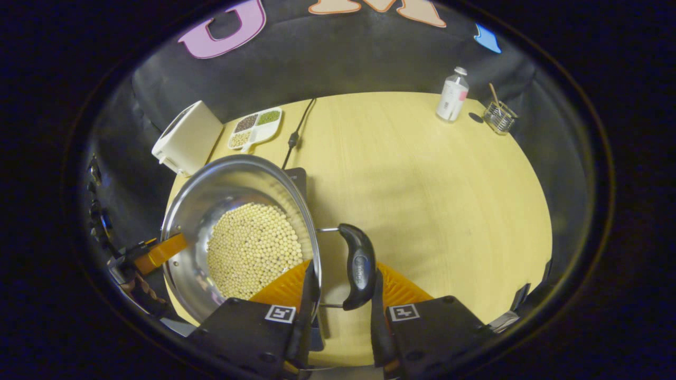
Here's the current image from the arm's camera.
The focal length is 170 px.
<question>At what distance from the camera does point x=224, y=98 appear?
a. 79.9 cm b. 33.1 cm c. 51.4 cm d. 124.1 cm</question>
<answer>b</answer>
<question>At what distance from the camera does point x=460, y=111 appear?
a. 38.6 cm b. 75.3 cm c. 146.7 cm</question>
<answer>a</answer>
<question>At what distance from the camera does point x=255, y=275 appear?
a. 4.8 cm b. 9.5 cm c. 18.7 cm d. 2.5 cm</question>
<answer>c</answer>
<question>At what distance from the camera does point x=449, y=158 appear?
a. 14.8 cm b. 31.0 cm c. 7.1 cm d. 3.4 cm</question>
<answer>b</answer>
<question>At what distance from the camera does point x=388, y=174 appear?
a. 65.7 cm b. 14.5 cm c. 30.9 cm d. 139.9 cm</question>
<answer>c</answer>
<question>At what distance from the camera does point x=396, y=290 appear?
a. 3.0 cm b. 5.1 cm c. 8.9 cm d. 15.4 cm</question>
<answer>c</answer>
